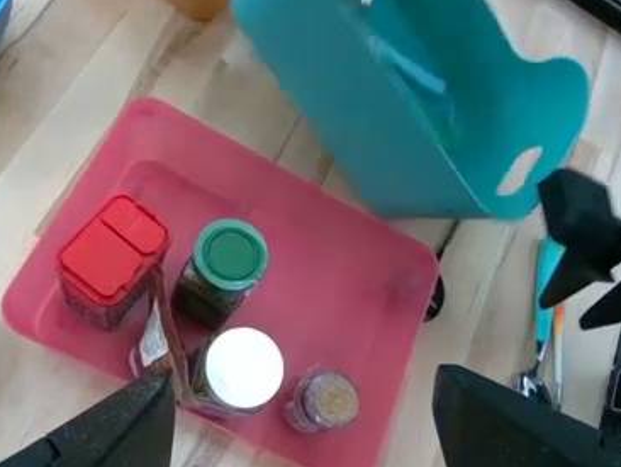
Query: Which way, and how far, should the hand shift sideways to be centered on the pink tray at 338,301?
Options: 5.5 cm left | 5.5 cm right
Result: 5.5 cm right
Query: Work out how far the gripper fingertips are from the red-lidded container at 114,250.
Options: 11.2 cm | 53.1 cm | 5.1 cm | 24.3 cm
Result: 24.3 cm
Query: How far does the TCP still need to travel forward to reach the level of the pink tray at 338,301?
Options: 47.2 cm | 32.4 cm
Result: 32.4 cm
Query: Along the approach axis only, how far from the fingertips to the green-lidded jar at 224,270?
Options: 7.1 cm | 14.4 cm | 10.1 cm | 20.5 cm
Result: 20.5 cm
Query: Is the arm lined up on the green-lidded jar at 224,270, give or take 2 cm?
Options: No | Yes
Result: No
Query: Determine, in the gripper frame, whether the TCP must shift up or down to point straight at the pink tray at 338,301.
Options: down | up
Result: down
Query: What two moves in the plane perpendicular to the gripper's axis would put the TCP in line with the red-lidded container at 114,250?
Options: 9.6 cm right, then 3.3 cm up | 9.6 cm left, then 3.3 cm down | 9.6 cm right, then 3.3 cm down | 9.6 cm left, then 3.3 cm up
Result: 9.6 cm left, then 3.3 cm down
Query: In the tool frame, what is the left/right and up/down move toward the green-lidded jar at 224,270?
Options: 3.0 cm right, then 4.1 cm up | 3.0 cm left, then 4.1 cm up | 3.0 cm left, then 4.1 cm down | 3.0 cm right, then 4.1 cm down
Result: 3.0 cm left, then 4.1 cm down
